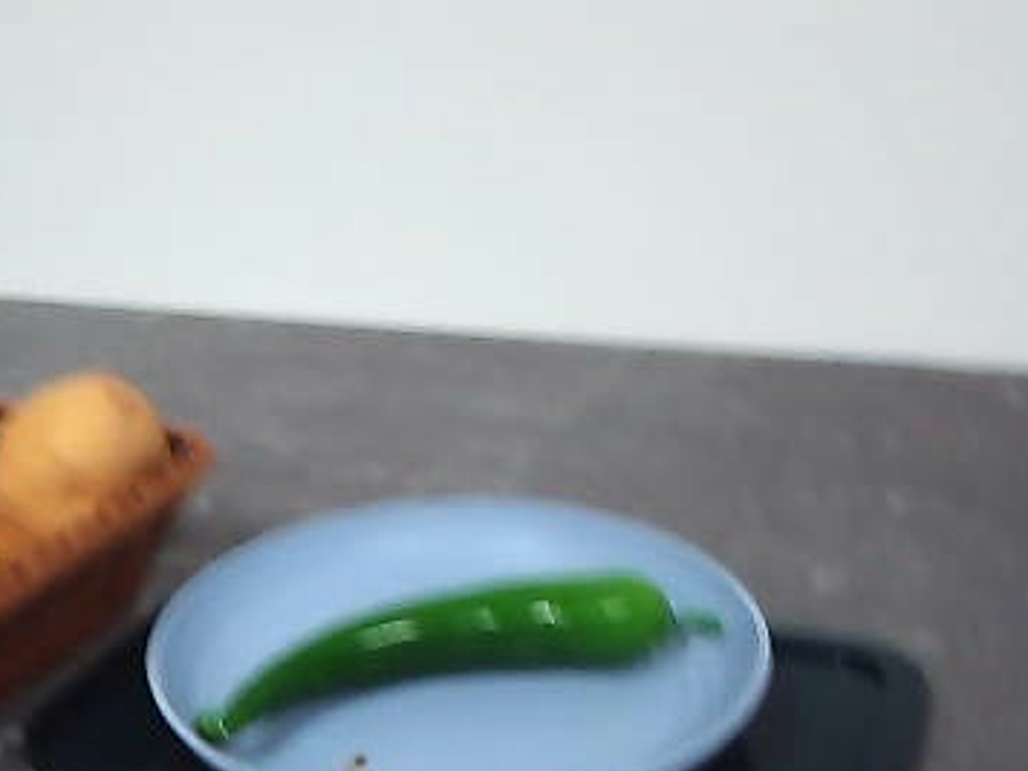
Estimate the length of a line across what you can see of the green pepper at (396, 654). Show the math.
Real size ≈ 14.2 cm
Opposite edges: (239, 685), (668, 602)
Size in pixels = √((668 − 239)² + (685 − 602)²) = 437 px
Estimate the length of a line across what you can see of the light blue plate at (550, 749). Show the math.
Real size ≈ 19.0 cm
Opposite edges: (148, 668), (769, 668)
Size in pixels = 769 − 148 = 621 px
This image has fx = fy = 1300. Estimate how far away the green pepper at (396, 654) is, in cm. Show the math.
Depth = focal length × real size ÷ size in pixels = 1300 × 14.2 ÷ 437 = 42.2 cm
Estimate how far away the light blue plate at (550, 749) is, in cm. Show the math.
Depth = focal length × real size ÷ size in pixels = 1300 × 19.0 ÷ 621 = 39.8 cm
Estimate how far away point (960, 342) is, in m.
0.676
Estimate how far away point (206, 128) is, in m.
0.799
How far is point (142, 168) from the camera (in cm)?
83.1
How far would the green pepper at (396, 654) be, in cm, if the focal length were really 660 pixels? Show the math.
Depth = focal length × real size ÷ size in pixels = 660 × 14.2 ÷ 437 = 21.4 cm
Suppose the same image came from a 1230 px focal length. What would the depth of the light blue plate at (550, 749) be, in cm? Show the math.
Depth = focal length × real size ÷ size in pixels = 1230 × 19.0 ÷ 621 = 37.6 cm
